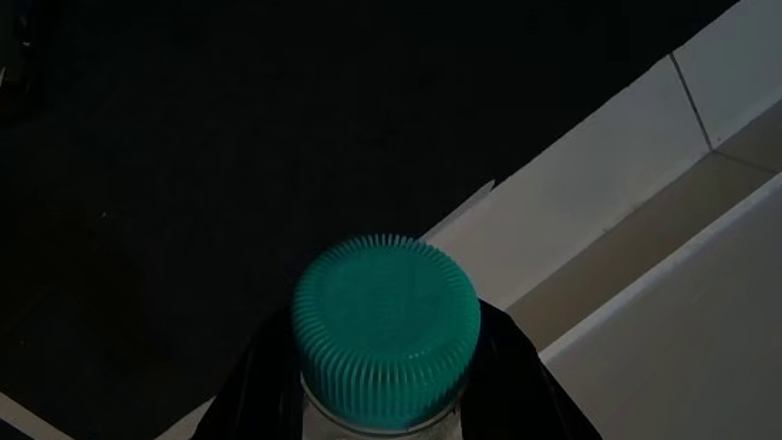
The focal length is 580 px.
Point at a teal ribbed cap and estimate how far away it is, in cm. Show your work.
Location: (386, 308)
Edges: (386, 235), (386, 430)
Size in the image = 430 − 235 = 195 px
Physical size ≈ 3.0 cm
Depth = focal length × physical size ÷ size in the image = 580 × 3.0 ÷ 195 = 8.9 cm
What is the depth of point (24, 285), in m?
0.552
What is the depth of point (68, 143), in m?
0.516
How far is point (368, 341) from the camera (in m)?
0.081
